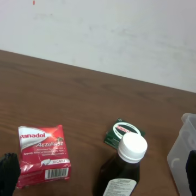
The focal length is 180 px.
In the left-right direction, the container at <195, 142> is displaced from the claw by 14.0 cm to the right.
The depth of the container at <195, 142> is 25.4 cm.
